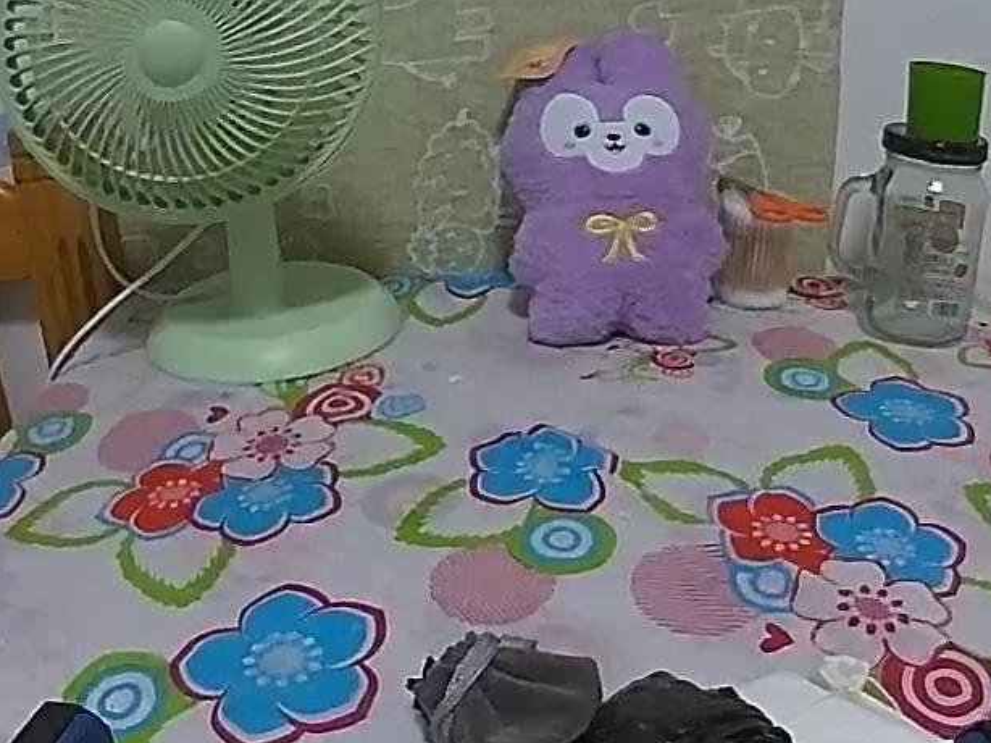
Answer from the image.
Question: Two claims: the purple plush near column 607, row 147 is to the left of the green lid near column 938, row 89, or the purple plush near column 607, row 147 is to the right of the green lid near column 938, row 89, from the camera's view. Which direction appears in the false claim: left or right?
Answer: right

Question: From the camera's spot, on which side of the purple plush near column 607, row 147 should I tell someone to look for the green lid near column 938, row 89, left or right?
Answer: right

